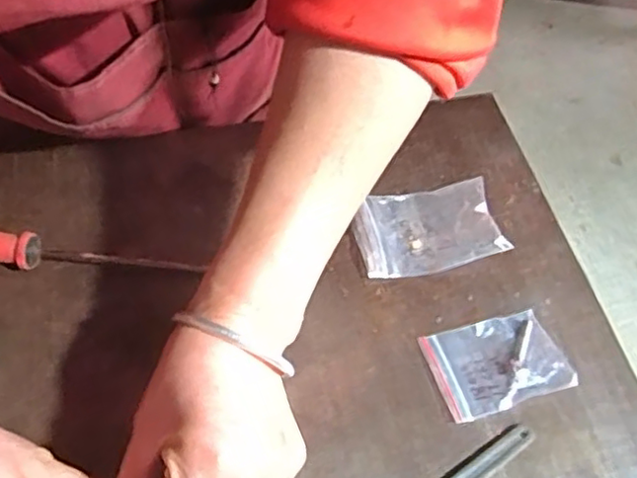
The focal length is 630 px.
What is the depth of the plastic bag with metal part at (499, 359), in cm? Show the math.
Opposite edges: (435, 384), (557, 344)
Physical size ~ 8.1 cm
Size in the image = sqrt((557 - 435)**2 + (384 - 344)**2) = 128 px
Depth = focal length * physical size / size in the image = 630 * 8.1 / 128 = 39.9 cm
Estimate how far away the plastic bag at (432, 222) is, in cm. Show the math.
Opposite edges: (355, 243), (494, 219)
Physical size ~ 10.0 cm
Size in the image = sqrt((494 - 355)**2 + (243 - 219)**2) = 141 px
Depth = focal length * physical size / size in the image = 630 * 10.0 / 141 = 44.7 cm
